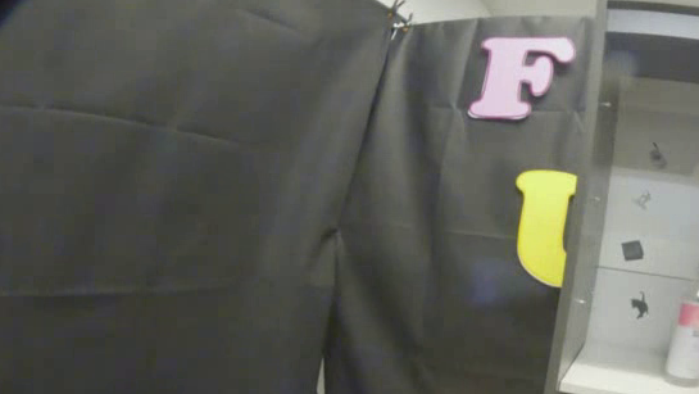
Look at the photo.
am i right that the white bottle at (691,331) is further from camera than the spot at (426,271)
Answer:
No.
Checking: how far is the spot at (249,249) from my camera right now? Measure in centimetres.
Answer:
110.3 cm.
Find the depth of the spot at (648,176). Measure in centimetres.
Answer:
Estimated at 65.0 cm.
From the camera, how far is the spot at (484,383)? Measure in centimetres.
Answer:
Estimated at 94.3 cm.
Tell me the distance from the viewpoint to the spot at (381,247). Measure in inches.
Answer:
47.4 in or so.
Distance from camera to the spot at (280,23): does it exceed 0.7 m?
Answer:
Yes.
